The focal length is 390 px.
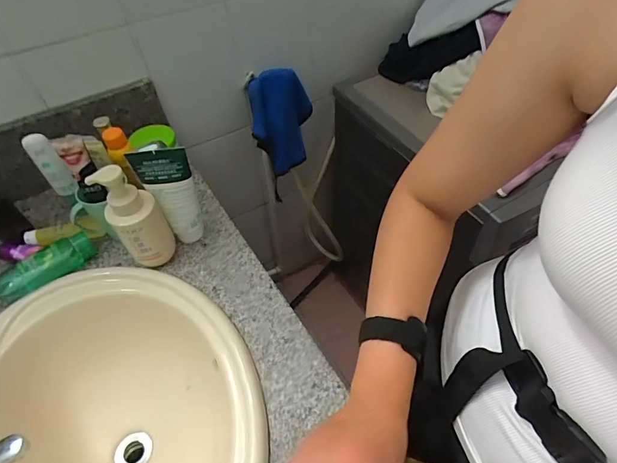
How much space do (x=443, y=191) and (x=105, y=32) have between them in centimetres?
63.9

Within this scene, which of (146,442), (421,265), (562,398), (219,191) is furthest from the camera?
(219,191)

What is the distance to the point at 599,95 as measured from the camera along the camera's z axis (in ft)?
0.730

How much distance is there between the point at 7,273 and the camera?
64.8 cm

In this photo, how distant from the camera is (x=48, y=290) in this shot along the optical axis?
0.650 meters

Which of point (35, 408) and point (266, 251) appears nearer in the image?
point (35, 408)

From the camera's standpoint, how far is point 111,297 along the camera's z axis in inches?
26.90

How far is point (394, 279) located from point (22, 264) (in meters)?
0.611

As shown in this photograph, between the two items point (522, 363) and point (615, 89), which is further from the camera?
point (522, 363)

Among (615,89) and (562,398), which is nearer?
(615,89)

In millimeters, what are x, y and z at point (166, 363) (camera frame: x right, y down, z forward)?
(-260, 241, 719)

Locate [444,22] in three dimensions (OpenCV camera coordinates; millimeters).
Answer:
(304, -469, 877)

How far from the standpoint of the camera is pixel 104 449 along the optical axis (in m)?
0.632

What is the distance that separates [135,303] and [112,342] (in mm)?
74

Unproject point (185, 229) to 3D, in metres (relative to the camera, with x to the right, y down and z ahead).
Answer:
(-0.216, -0.004, 0.692)

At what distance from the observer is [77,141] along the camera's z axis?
2.034 ft

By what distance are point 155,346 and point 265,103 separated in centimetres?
54.1

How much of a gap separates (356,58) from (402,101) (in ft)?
0.622

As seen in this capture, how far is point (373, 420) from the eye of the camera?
31.9 cm

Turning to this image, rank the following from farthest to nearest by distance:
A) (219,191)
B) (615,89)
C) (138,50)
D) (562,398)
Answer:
(219,191)
(138,50)
(562,398)
(615,89)

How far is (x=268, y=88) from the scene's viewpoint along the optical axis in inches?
32.84

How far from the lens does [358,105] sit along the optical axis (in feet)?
3.139

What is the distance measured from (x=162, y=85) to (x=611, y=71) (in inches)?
38.87
